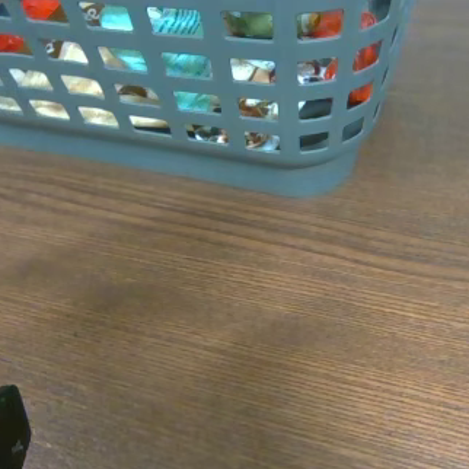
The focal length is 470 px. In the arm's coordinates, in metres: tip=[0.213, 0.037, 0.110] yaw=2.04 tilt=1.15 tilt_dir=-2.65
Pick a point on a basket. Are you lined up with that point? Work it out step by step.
Basket: at (261, 131)
Going straight down, the gripper lands: below the image
Gap right in the image: about -0.012 m
Gap up in the image: about 0.181 m
Image right, in the arm's axes = (cos(yaw), sin(yaw)) = (cos(2.04), sin(2.04)) = (-0.452, 0.892)
Image up, in the arm's axes = (-sin(yaw), cos(yaw)) = (-0.892, -0.452)
Move = gap right * image right + gap up * image up = -0.012 * (-0.452, 0.892) + 0.181 * (-0.892, -0.452) = (-0.156, -0.093) m
Goal = tip + move = (0.213, 0.037) + (-0.156, -0.093) = (0.057, -0.056) m
Distance to move = sqrt((-0.156)^2 + (-0.093)^2) = 0.182 m
Lined up (within 0.02 m)? 0.182 >= 0.02, so no
